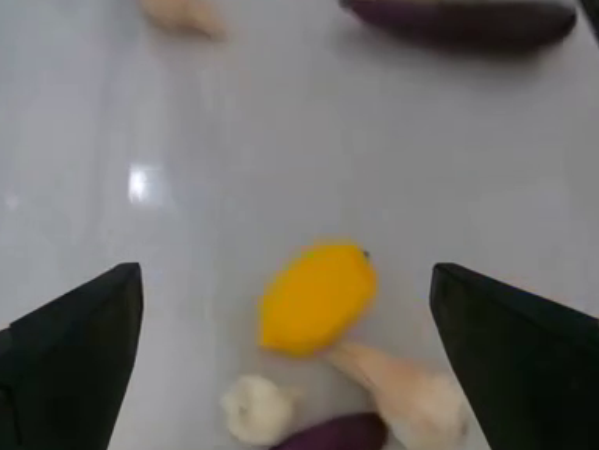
Operator: Is the small eggplant right of the gripper or left of it?
Robot: right
Operator: End effector frame, image vertical: up or down toward the small eggplant?
Robot: down
